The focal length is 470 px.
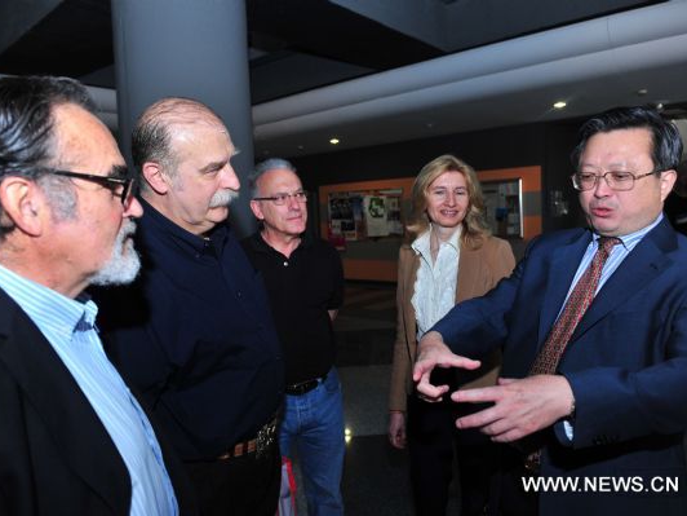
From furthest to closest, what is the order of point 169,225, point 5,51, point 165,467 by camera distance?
point 5,51
point 169,225
point 165,467

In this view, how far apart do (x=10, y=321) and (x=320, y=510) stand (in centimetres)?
184

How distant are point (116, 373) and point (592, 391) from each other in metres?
1.03

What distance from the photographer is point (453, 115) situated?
22.0ft

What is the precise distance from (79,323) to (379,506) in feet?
6.99

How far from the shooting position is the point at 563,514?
125 centimetres

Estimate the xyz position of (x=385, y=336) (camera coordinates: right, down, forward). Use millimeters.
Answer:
(553, 1043, 6237)

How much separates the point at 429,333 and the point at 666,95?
19.7 feet

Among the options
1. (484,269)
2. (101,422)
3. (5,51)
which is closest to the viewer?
(101,422)

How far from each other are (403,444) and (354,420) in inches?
56.9

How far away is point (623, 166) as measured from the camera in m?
1.30

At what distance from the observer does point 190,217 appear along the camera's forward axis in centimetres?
148

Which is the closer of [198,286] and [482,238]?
[198,286]

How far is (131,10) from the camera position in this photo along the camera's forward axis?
2.41 m

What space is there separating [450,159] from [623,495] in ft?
5.26

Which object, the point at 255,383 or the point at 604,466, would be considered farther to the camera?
the point at 255,383

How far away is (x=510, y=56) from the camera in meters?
4.80

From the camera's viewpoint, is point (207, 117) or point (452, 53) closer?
point (207, 117)

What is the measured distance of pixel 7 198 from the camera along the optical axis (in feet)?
2.64

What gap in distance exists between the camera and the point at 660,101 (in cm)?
613

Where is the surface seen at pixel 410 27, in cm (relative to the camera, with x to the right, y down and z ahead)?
(67, -231, 475)

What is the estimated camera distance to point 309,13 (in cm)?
414

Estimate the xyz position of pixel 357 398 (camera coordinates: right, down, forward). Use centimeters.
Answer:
(12, 123, 411)
